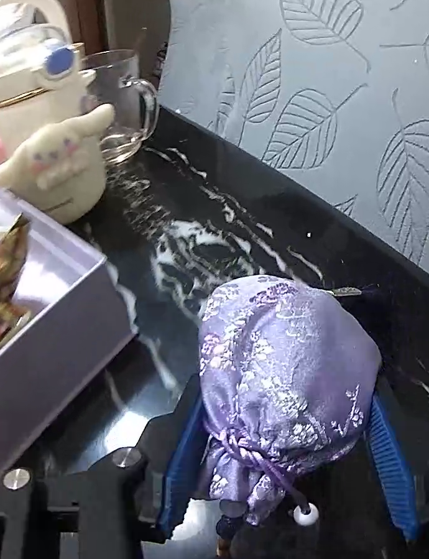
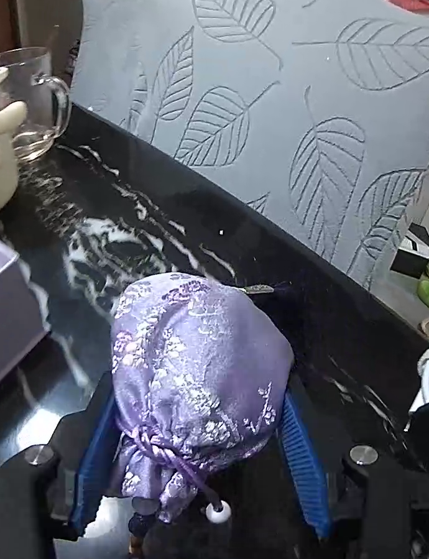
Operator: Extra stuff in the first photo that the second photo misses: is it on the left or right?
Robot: left
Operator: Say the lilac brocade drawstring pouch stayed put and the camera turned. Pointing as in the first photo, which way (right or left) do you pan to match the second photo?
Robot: right
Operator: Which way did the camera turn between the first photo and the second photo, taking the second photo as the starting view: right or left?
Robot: left
